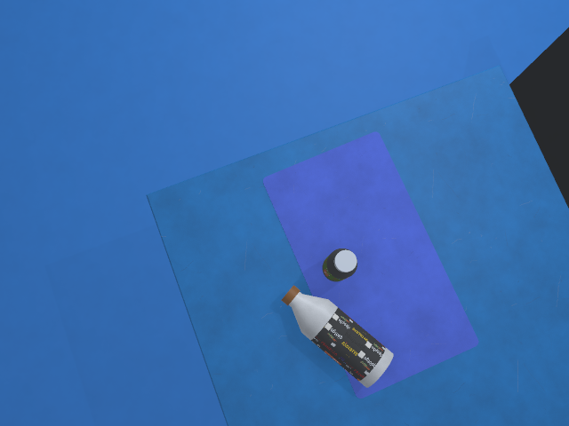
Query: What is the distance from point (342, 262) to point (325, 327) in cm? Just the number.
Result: 11.1
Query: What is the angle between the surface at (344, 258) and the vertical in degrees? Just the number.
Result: 90
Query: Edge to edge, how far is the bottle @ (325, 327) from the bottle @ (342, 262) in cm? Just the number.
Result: 3.0
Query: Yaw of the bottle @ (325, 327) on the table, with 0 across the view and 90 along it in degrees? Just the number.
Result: 40
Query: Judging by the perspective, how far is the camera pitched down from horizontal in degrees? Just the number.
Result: 80
